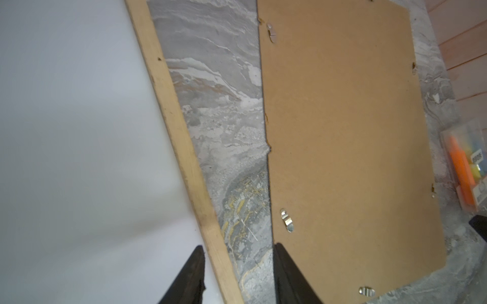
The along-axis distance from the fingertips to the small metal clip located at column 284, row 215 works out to 3 inches.
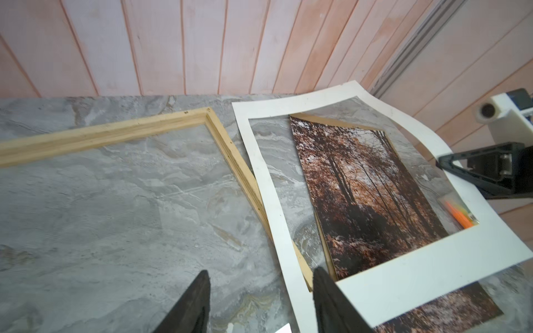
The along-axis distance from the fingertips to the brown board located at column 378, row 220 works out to 8 inches.
